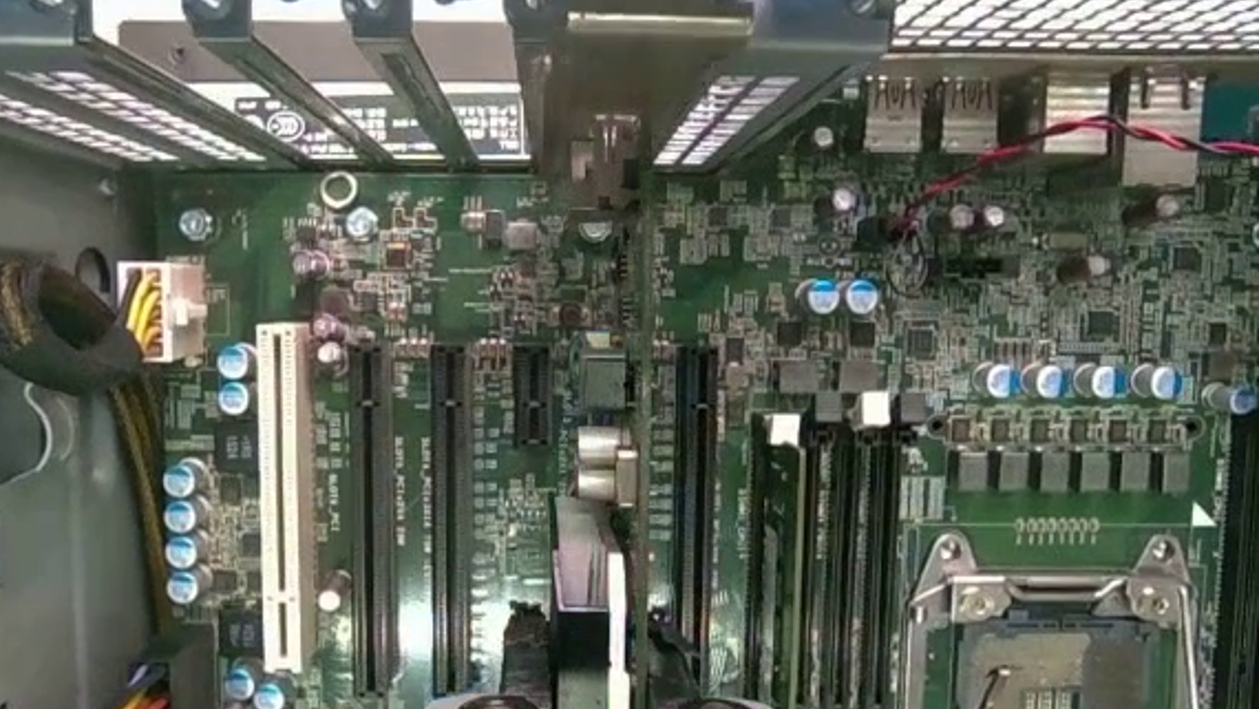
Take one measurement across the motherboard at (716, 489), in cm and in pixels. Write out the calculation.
Actual size ≈ 26.5 cm
Opposite edges: (185, 476), (1223, 502)
Size in the image = sqrt((1223 - 185)^2 + (502 - 476)^2) = 1038 px
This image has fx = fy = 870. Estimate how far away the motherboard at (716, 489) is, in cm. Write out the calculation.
Distance = focal length * actual size / size in the image = 870 * 26.5 / 1038 = 22.2 cm
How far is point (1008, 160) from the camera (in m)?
0.199
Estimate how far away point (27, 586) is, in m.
0.179
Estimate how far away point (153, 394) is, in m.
0.216
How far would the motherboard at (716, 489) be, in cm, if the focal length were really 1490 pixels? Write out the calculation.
Distance = focal length * actual size / size in the image = 1490 * 26.5 / 1038 = 38.0 cm
